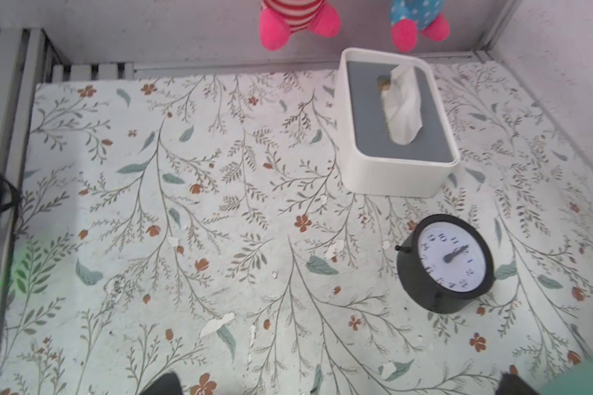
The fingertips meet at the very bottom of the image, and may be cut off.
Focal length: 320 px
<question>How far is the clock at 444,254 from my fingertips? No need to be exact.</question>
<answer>25 cm</answer>
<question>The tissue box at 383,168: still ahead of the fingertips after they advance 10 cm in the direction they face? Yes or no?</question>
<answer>Yes</answer>
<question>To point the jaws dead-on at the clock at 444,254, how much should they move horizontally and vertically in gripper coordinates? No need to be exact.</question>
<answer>10 cm right, then 9 cm down</answer>
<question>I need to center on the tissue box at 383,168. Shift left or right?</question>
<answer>Right</answer>
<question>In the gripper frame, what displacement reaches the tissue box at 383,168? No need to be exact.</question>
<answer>4 cm right, then 3 cm down, then 26 cm forward</answer>
